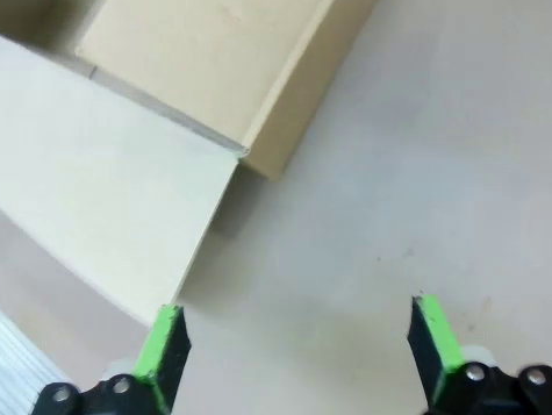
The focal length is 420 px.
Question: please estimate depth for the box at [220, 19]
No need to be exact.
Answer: Close to 9 in.

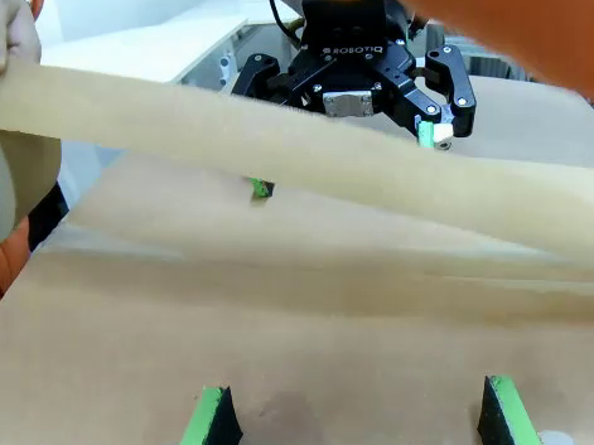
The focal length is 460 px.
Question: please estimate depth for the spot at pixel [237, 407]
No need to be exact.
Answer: Close to 6 in.

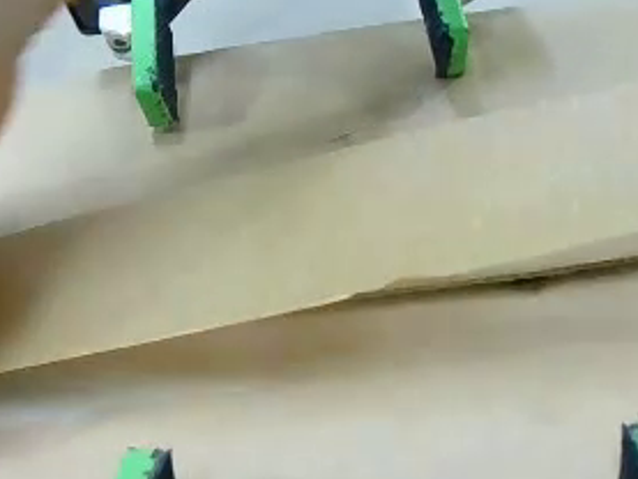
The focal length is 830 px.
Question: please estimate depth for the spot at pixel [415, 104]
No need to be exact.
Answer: Close to 10 in.

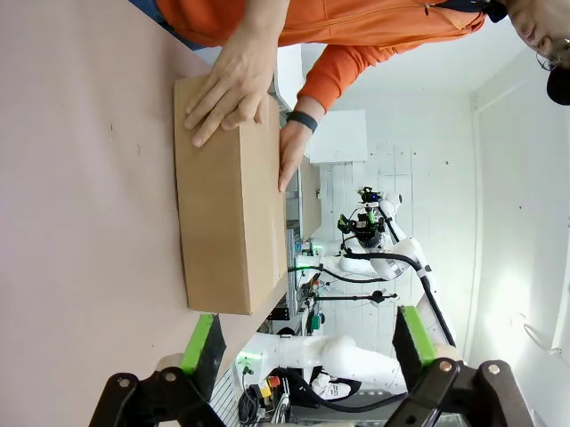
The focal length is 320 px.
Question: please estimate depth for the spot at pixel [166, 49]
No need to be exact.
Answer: Close to 16 in.

